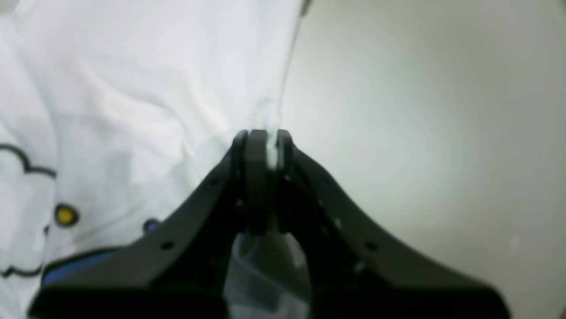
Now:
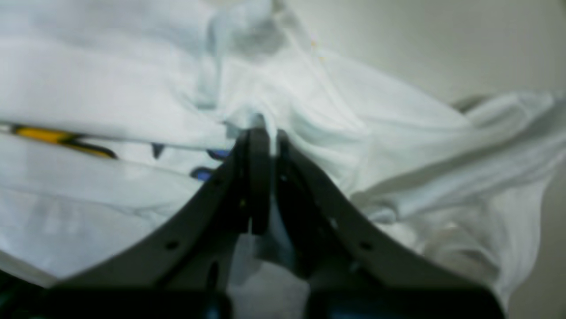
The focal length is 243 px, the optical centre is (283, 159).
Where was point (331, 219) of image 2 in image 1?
on the gripper
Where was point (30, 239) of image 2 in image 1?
out of view
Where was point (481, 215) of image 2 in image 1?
out of view
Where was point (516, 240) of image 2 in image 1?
out of view
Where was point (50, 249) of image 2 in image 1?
out of view
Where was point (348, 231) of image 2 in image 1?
on the gripper
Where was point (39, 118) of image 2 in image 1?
out of view
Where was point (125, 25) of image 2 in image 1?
out of view
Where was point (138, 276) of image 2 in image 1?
on the gripper
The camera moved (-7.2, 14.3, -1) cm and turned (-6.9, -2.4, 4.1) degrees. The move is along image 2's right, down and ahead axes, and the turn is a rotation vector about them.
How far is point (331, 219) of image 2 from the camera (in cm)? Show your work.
Match in image 1: it moves with the camera, so can't triangulate
Depth ≈ 6.7 cm
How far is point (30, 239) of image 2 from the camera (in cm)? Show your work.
Match in image 1: out of view, so can't triangulate
Depth ≈ 12.3 cm
